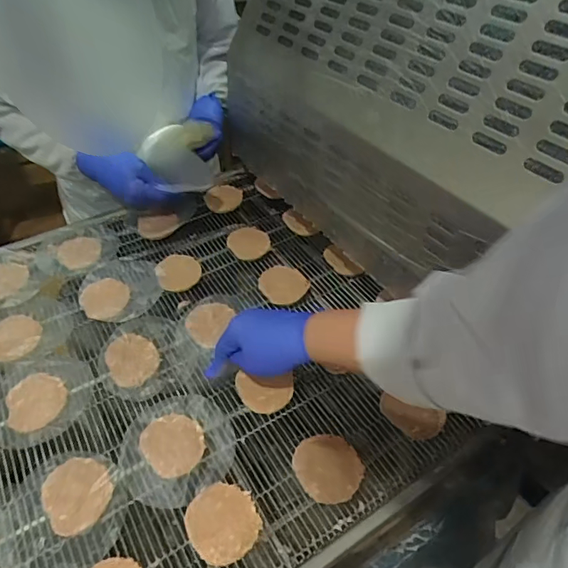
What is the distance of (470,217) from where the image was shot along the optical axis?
1.551 feet

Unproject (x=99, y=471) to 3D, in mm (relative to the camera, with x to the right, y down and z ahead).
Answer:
(-191, 194, 489)

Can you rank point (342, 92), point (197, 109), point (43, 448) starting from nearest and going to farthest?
1. point (43, 448)
2. point (342, 92)
3. point (197, 109)

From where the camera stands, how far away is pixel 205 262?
28.33 inches

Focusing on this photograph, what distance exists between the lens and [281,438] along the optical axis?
0.525 m

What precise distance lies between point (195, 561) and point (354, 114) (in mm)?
502

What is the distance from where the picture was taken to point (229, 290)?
26.62 inches

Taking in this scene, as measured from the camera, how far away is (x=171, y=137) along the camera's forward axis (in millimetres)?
788

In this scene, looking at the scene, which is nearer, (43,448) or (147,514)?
(147,514)

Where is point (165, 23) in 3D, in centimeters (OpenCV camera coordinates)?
(-19.1, -41.8, 76.1)

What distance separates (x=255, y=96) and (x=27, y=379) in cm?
49.5

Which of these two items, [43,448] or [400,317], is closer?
[400,317]

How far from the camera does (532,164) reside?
1.397 ft

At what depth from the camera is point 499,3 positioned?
0.463 metres

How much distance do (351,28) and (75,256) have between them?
50.7 centimetres

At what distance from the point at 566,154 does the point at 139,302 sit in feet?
1.726

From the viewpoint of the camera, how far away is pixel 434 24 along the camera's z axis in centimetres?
51.1

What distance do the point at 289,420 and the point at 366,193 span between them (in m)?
0.289

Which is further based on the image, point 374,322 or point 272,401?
point 272,401

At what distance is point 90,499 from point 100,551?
4.9 cm

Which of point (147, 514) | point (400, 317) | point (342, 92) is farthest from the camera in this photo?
point (342, 92)

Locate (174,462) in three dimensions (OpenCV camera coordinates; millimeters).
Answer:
(-115, 187, 497)

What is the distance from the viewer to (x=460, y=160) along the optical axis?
21.83 inches
